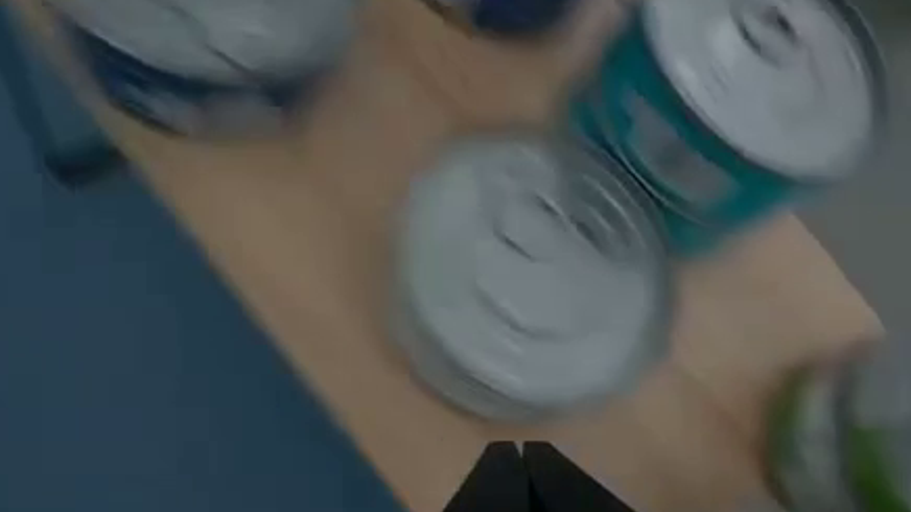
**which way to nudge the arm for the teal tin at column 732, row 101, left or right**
right

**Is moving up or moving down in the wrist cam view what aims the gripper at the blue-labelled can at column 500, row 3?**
up

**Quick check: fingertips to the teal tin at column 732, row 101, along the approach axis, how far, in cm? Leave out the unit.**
11.2

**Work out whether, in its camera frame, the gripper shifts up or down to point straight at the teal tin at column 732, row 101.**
up

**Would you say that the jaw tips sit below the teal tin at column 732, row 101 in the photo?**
yes

